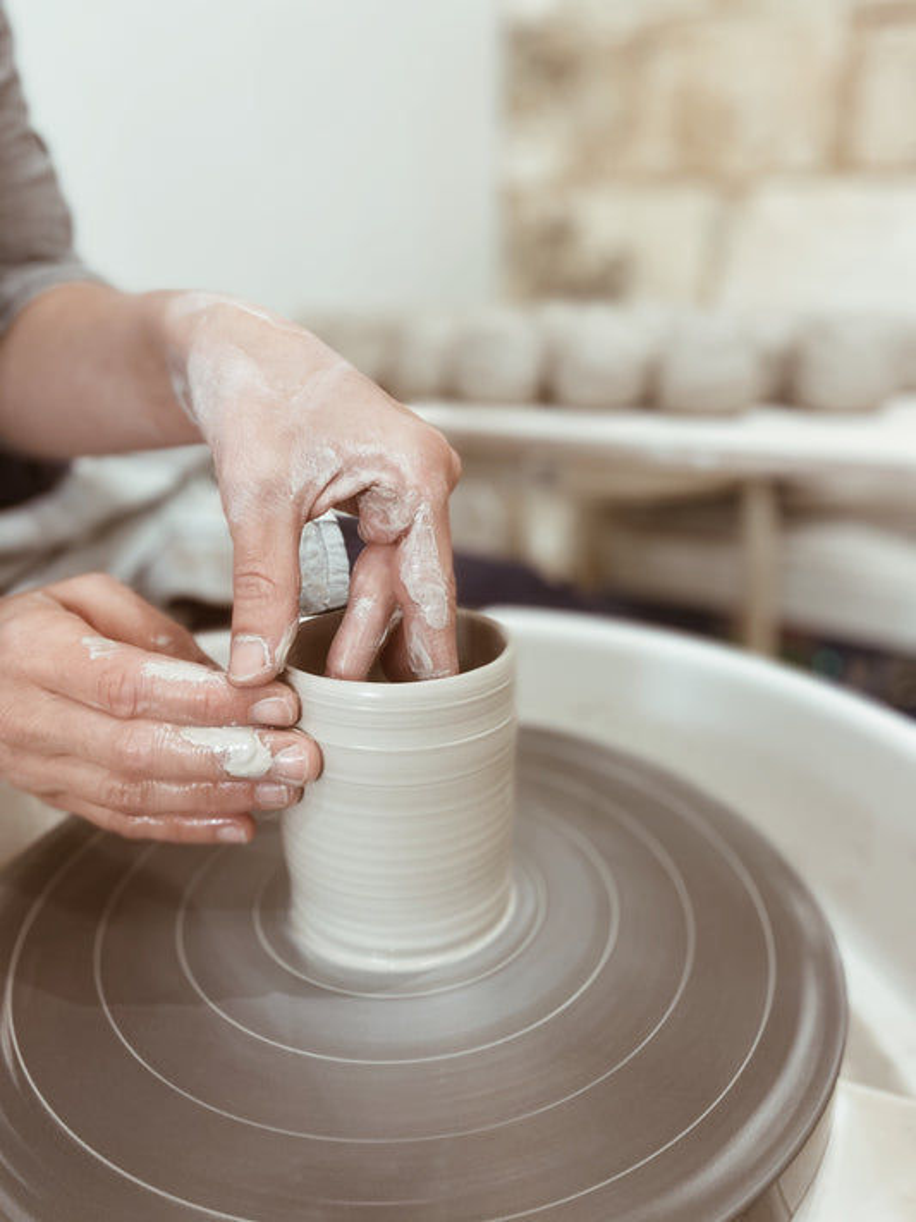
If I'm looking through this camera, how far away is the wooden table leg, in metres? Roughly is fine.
1.8

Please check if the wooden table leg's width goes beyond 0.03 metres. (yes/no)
yes

